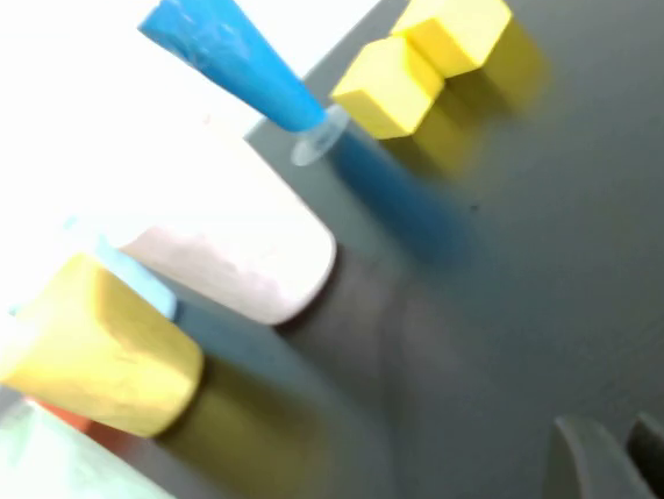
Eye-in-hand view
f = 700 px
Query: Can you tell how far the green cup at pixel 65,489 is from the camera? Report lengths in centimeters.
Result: 23.1
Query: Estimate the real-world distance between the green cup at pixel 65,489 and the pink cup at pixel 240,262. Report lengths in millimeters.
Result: 115
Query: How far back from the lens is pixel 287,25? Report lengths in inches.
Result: 22.5
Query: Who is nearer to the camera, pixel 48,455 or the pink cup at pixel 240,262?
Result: pixel 48,455
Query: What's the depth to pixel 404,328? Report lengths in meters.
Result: 0.269
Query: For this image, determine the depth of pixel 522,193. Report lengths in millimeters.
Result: 266
